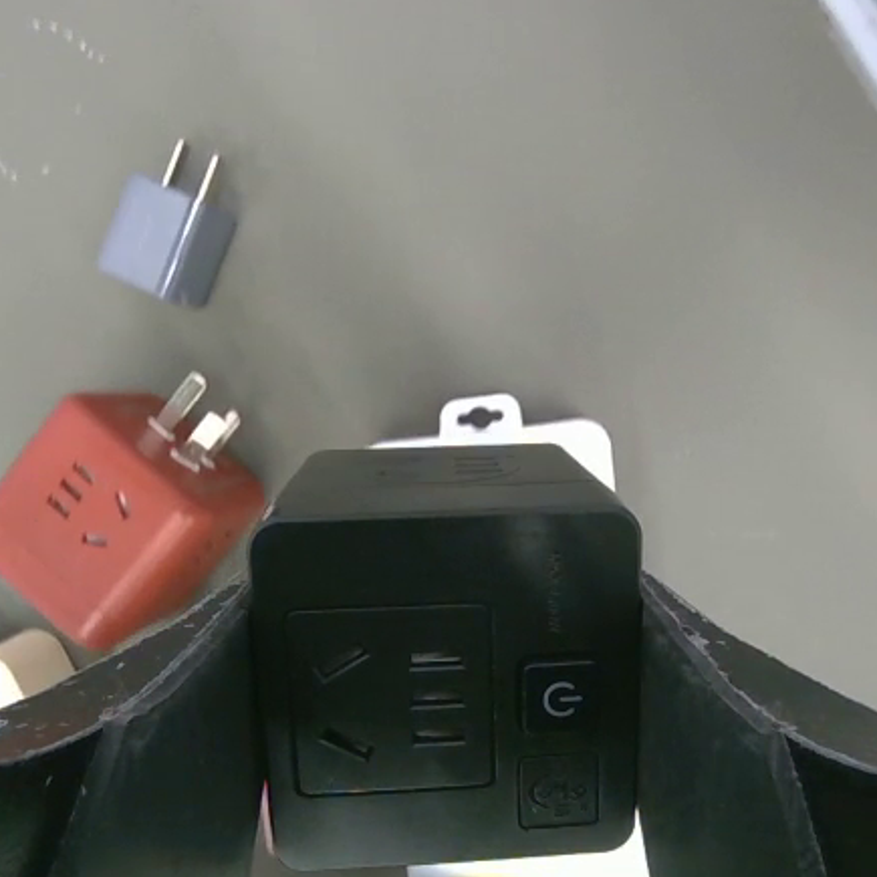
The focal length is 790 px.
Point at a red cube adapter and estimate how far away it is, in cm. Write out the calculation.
Location: (117, 507)
Edge pixels: (36, 607), (188, 425)
Span in pixels = sqrt((188 - 36)**2 + (607 - 425)**2) = 237 px
Actual span ~ 6.9 cm
Depth = focal length * actual span / span in pixels = 790 * 6.9 / 237 = 23.0 cm
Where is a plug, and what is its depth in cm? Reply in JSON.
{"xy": [166, 242], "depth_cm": 24.4}
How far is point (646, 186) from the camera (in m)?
0.257
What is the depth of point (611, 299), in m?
0.261
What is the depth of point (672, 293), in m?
0.259
